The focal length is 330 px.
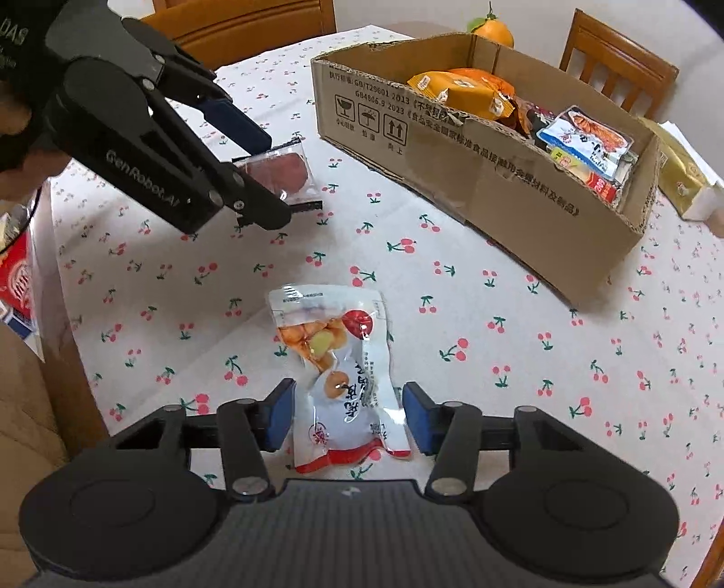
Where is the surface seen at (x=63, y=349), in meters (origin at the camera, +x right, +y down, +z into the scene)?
(-0.208, 0.029, 0.178)

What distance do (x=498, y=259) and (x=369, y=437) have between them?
14.2cm

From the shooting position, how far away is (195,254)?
21.3 centimetres

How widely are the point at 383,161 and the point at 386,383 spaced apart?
168 millimetres

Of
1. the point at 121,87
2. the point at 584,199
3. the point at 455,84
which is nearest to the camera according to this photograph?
the point at 121,87

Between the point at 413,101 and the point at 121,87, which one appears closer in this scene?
the point at 121,87

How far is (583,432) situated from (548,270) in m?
0.102

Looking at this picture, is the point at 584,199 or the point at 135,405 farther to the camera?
the point at 135,405

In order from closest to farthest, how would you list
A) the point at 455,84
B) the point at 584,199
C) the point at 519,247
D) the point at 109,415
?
the point at 584,199, the point at 109,415, the point at 519,247, the point at 455,84

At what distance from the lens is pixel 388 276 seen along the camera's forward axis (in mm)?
202

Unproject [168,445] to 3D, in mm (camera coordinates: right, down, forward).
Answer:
(-43, 32, 67)

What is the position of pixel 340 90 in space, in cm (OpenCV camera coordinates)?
(-0.7, -16.1, 20.9)

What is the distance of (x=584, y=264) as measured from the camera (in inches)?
6.25

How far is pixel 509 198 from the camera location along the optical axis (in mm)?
174

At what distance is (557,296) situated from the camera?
0.194m

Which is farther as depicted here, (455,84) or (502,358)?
(455,84)

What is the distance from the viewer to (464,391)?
0.550 feet

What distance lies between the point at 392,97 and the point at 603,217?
144mm

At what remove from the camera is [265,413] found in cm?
9.8

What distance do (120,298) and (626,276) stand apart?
15.07 inches

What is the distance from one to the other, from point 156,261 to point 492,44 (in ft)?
1.399

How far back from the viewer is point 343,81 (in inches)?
7.89

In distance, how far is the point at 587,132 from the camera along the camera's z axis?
0.230 metres
